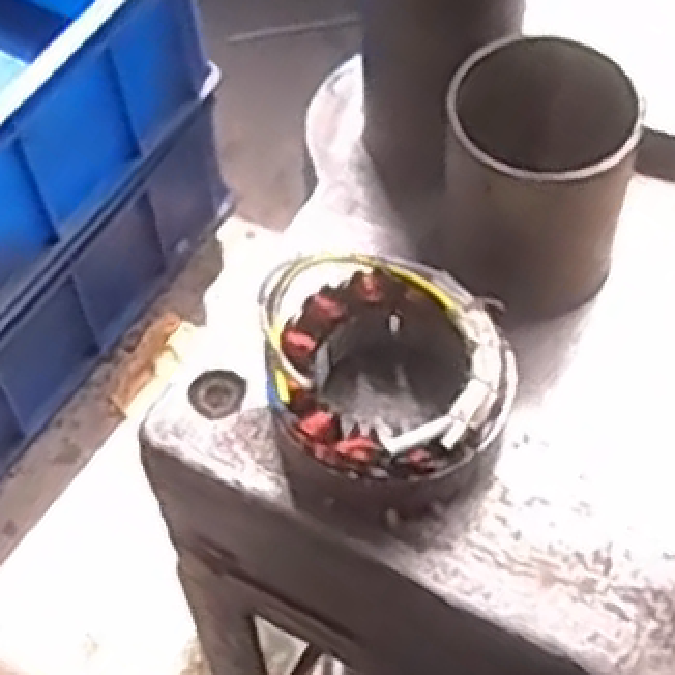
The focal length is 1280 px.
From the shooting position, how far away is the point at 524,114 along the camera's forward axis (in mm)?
477

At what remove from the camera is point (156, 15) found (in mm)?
890

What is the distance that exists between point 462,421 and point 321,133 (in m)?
0.179

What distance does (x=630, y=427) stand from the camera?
0.484 m

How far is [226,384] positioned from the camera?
0.501 meters

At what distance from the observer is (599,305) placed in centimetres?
51.1

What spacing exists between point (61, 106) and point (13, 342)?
0.586 feet

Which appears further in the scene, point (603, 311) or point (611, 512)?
point (603, 311)

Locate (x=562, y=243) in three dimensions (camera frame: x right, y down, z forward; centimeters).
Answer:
(8.4, -3.5, 47.6)

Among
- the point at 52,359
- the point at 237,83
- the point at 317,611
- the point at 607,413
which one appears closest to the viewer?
the point at 607,413

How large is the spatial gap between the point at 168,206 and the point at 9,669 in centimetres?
38.2

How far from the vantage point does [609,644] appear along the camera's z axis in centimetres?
43.1

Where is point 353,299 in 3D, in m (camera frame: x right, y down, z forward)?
(0.006, -0.015, 0.492)

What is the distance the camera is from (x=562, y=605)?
44.0 cm

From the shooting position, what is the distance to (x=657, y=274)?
1.696 feet

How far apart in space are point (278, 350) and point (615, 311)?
144 millimetres

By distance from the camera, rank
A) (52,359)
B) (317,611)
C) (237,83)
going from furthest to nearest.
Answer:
1. (237,83)
2. (52,359)
3. (317,611)

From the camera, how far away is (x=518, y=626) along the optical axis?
1.442 ft

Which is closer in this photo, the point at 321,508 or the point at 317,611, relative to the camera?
the point at 321,508

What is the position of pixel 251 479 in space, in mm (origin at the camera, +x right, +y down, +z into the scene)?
(-32, 53, 477)

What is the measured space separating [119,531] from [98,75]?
32.8cm

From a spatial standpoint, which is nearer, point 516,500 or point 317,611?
point 516,500
